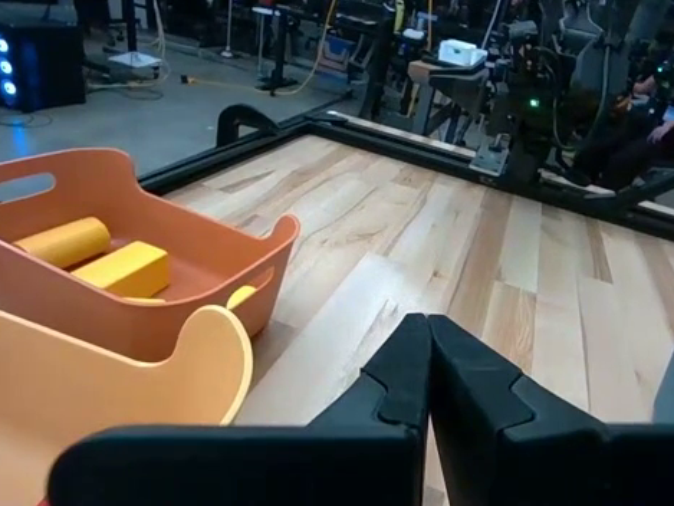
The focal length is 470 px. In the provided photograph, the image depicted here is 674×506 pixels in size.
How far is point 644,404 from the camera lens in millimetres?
332

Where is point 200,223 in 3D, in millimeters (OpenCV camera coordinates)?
(-107, -23, 383)

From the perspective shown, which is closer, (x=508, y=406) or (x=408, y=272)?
(x=508, y=406)

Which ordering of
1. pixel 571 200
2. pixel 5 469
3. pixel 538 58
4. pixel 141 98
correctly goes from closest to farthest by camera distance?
1. pixel 5 469
2. pixel 538 58
3. pixel 571 200
4. pixel 141 98

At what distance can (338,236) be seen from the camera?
0.499 metres

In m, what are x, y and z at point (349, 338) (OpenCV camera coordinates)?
(0.011, 0.065, 0.356)

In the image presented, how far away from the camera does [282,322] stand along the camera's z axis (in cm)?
36.3

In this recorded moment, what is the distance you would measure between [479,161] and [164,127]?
2.978 metres

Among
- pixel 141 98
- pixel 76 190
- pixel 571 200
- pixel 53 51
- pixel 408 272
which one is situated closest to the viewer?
pixel 76 190

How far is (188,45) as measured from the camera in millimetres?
4962

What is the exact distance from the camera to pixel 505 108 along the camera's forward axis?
1.696ft

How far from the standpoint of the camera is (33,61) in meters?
3.045

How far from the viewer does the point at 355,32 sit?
4.240m

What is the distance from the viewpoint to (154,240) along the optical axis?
40.7 centimetres

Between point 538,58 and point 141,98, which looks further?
point 141,98

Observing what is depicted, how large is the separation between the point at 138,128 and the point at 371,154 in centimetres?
284.6

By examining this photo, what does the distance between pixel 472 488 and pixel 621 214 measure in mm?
725

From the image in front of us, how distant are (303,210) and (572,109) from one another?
341mm

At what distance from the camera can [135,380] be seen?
0.205m

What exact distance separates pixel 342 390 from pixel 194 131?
10.750 ft

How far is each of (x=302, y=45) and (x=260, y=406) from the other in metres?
4.666

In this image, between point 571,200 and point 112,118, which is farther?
point 112,118

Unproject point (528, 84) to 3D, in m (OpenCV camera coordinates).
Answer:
(0.232, -0.205, 0.544)
